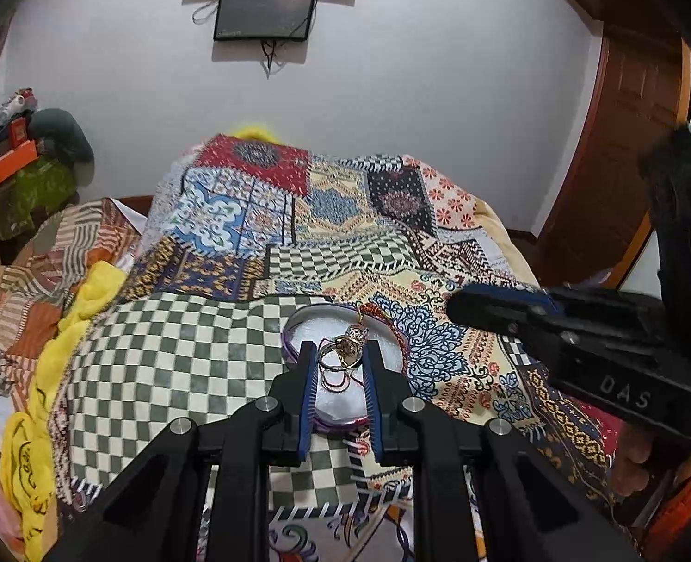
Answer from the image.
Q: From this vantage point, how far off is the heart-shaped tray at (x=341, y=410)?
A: 18.6 centimetres.
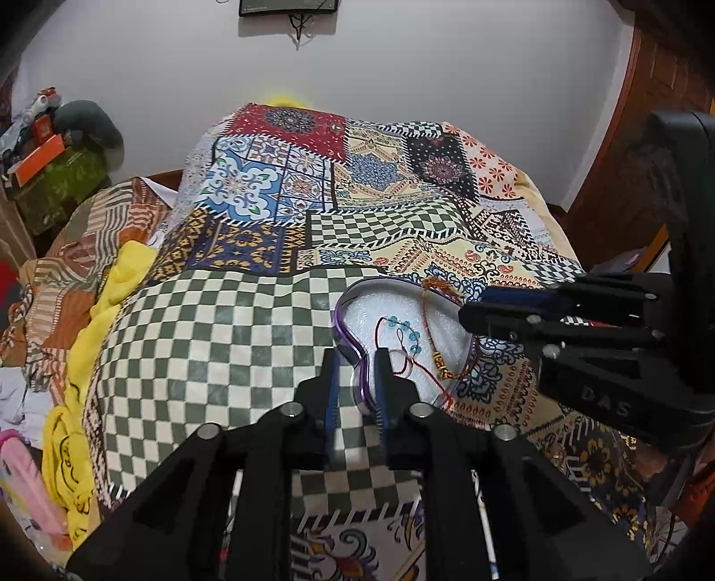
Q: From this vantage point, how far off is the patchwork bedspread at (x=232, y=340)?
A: 17.6 centimetres.
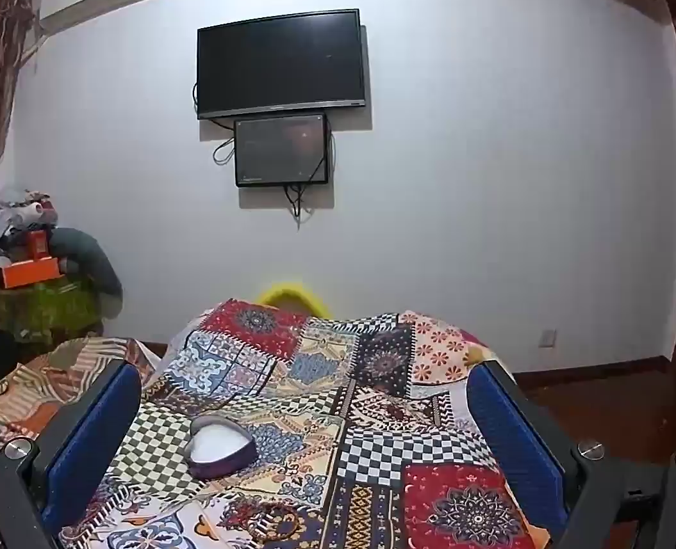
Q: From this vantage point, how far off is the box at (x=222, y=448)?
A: 49.7 centimetres.
